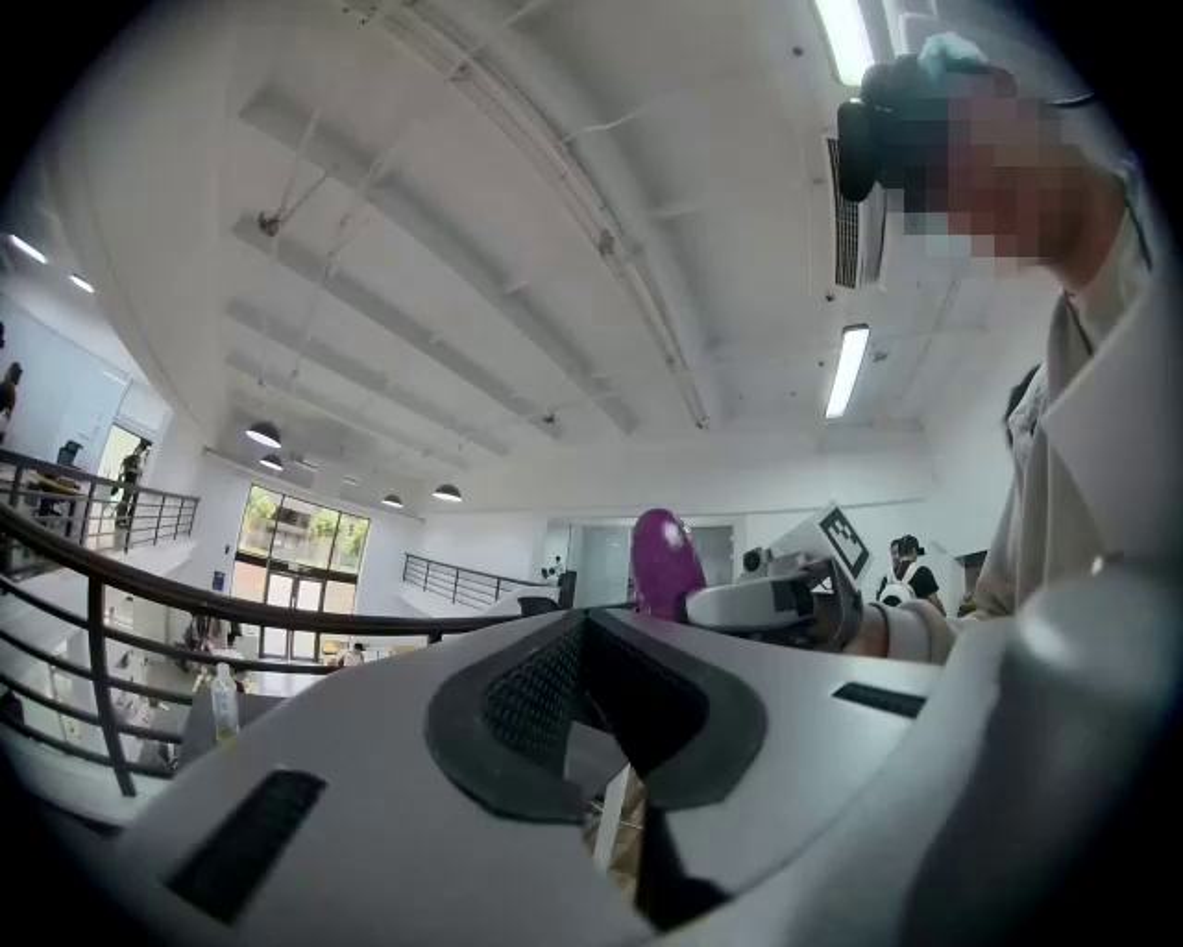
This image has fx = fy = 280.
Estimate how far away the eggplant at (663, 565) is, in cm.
19.2
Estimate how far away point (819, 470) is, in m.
2.854
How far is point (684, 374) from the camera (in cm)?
270.1
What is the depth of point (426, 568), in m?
5.954
